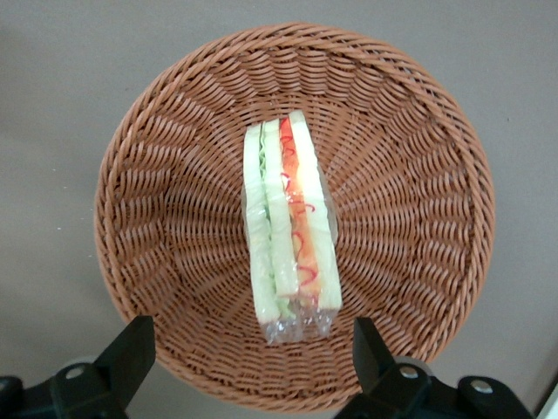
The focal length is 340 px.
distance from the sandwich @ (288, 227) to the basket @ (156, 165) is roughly 0.131 m
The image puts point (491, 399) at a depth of 0.090 m.
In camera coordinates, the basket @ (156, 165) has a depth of 0.265 m.
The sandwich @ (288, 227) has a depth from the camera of 0.197 m.
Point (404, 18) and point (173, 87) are 0.190 m apart.
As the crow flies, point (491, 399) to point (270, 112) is 0.234 m.
